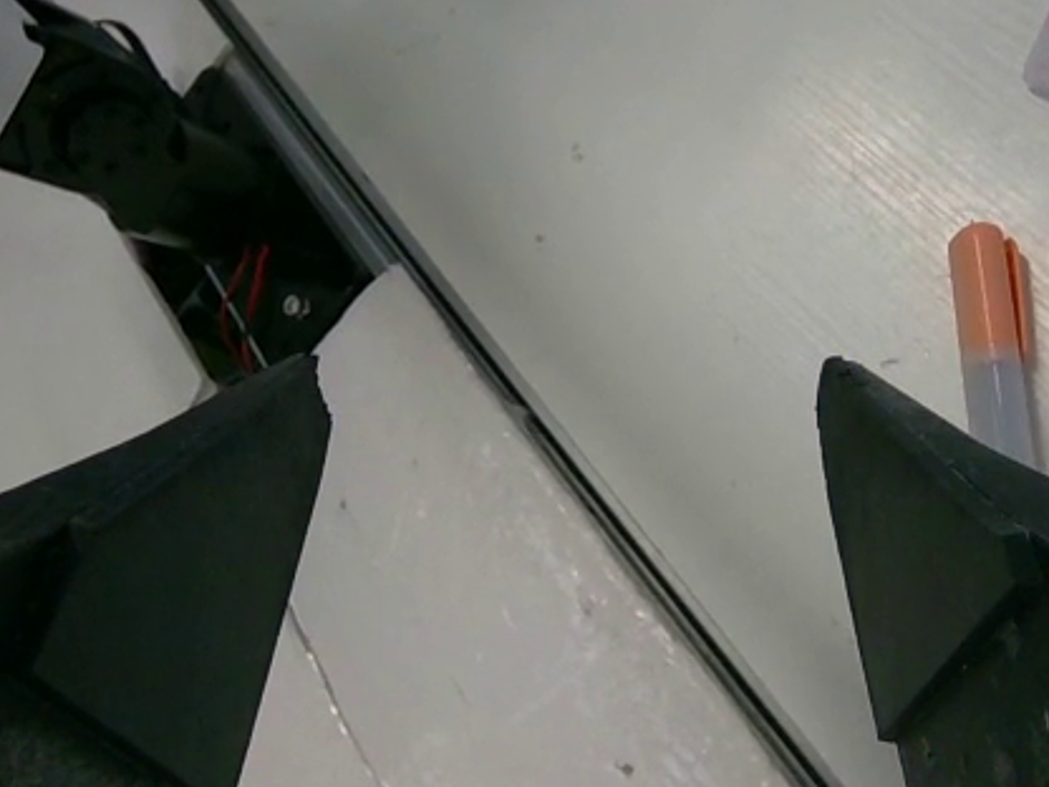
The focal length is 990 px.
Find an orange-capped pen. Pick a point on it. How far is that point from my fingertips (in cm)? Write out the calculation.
Where the fingertips would meet: at (568, 382), depth ≈ 14.9 cm
Orange-capped pen: at (984, 261), depth ≈ 31.1 cm
Ahead = object depth − fingertip depth = 31.1 − 14.9 = 16.2 cm
Right of the fingertips ≈ 12.5 cm
Down from the fingertips ≈ -1.7 cm
Straight-line distance = √(ahead² + right² + down²) = √(16.2² + 12.5² + (-1.7)²) = 20.5 cm
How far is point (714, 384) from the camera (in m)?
0.37
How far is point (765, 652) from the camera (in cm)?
33.3
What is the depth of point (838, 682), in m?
0.32
